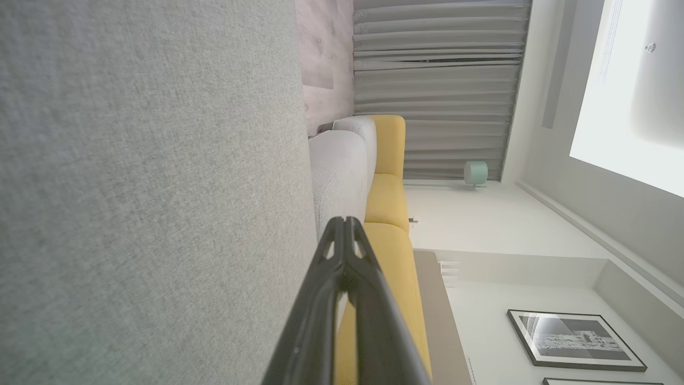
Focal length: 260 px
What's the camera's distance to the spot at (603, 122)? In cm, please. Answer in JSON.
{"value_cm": 236.6}
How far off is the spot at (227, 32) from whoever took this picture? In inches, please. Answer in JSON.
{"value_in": 7.6}
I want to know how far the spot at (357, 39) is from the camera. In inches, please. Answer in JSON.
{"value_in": 127.5}
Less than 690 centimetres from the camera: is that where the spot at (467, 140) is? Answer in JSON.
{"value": true}
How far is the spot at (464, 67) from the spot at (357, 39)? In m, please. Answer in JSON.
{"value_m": 1.377}
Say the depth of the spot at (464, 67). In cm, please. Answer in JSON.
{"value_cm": 316.6}
